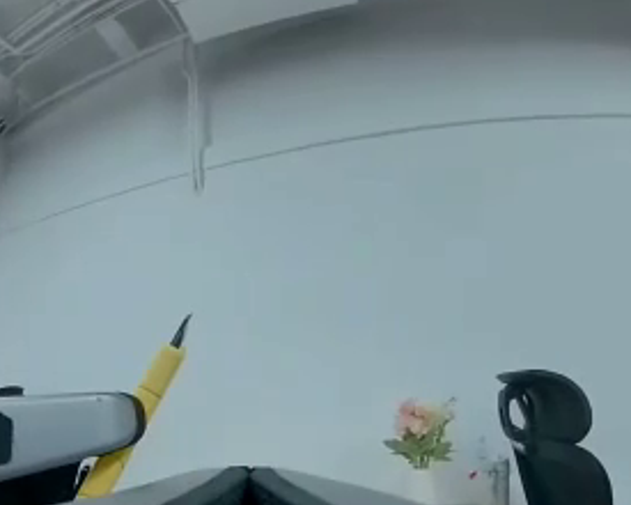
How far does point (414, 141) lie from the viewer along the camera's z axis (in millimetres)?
1433

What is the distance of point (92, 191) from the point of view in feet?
5.470

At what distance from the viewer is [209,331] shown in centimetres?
125.6

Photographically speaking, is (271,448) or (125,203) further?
(125,203)

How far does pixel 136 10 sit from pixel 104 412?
2.531 meters

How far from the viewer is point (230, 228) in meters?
1.415

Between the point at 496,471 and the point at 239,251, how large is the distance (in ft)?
3.742

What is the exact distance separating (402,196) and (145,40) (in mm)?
1952

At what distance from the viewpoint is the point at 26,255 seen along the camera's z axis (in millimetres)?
1613

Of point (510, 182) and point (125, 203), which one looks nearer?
point (510, 182)

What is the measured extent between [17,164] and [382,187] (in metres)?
2.518

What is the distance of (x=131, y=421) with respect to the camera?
12.5cm

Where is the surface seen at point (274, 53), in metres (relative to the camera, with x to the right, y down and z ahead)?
(-0.200, -1.115, 1.827)

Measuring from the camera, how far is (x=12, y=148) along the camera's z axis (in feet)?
6.735

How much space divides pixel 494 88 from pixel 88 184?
2123 mm

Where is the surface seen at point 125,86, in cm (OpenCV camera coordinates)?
(-120.7, -114.0, 198.8)

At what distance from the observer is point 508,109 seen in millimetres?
1428

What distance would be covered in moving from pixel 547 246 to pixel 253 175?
1.192 m

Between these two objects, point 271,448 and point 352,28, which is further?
point 352,28

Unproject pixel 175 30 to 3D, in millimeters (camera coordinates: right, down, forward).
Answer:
(-837, -1450, 1942)

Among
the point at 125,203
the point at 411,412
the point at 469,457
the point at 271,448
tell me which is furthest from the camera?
the point at 125,203

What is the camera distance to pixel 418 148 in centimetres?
141.7

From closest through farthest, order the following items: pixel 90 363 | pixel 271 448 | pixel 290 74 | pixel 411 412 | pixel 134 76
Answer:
pixel 411 412 → pixel 271 448 → pixel 90 363 → pixel 290 74 → pixel 134 76
